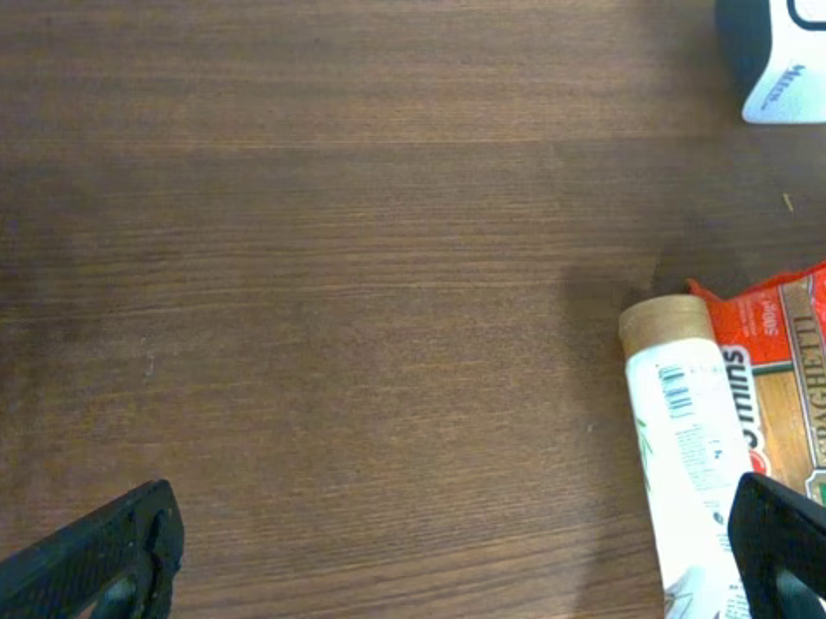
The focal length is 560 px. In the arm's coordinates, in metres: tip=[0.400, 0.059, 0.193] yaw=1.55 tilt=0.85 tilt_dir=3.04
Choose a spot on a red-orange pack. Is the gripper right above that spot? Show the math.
Red-orange pack: pixel (780, 325)
Spot straight below the gripper: (422, 528)
Gap right in the picture ≈ 0.184 m
Gap up in the picture ≈ 0.100 m
Picture right, in the arm's axes = (cos(yaw), sin(yaw)) = (cos(1.55), sin(1.55)) = (0.021, 1.000)
Picture up, in the arm's axes = (-sin(yaw), cos(yaw)) = (-1.000, 0.021)
Move = gap right × picture right + gap up × picture up = 0.184 × (0.021, 1.000) + 0.100 × (-1.000, 0.021) = (-0.096, 0.186) m
Goal = tip + move = (0.400, 0.059) + (-0.096, 0.186) = (0.304, 0.245) m
Distance to move = √((-0.096)² + 0.186²) = 0.209 m
Lined up (within 0.02 m)? 0.209 ≥ 0.02, so no
